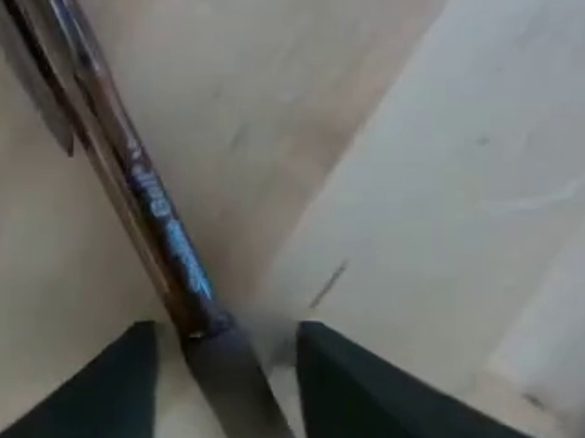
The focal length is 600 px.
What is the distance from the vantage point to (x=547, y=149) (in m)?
0.110

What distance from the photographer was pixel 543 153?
0.360 ft

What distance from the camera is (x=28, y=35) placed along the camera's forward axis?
0.084 meters

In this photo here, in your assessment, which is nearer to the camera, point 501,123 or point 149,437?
point 149,437

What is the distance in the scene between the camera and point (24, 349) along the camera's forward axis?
90 millimetres

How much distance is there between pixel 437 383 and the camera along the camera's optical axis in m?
0.108

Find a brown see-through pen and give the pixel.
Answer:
(131,165)

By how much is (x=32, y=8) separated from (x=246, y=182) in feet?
0.136

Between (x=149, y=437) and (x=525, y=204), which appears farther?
(x=525, y=204)

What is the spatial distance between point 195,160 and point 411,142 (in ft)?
0.117

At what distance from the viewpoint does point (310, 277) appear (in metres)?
0.101

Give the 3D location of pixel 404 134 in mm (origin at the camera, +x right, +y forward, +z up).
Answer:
(18, 103, 14)

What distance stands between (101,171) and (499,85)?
6.7 centimetres

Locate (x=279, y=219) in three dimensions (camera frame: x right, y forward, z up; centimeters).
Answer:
(-0.2, 9.9, 0.0)

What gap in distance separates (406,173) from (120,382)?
0.058m

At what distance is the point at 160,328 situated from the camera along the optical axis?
94 mm

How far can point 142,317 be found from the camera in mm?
93
